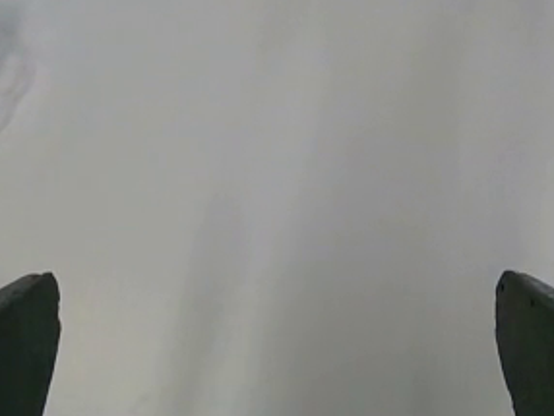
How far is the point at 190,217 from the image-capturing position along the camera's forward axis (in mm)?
387

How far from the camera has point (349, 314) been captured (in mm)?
341

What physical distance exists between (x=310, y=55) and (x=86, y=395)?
0.212 metres

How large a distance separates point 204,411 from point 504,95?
208 millimetres

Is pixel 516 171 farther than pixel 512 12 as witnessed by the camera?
No

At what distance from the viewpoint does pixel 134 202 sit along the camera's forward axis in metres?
0.399

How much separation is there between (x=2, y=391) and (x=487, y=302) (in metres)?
0.247

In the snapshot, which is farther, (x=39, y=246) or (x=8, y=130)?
(x=8, y=130)

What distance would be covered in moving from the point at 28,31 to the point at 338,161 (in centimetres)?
23.4

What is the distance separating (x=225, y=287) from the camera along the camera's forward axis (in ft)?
1.190

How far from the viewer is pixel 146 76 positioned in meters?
0.439

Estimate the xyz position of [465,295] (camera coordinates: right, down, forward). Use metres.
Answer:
(0.083, 0.038, 0.331)

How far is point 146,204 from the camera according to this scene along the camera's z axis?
1.304 ft

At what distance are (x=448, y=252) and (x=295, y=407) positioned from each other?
0.097 metres

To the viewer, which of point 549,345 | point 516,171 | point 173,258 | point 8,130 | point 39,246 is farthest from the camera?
point 8,130

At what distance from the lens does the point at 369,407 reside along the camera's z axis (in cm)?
32.0

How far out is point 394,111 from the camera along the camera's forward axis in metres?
0.385

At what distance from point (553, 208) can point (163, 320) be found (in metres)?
0.188

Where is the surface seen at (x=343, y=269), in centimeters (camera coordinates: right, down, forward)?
(3.1, 2.9, 35.2)

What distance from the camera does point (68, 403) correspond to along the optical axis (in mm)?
355

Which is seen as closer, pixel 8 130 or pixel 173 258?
pixel 173 258

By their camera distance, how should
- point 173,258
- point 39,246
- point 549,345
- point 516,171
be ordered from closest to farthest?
point 549,345, point 516,171, point 173,258, point 39,246

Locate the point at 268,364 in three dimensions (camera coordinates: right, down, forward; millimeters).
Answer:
(-4, 70, 340)
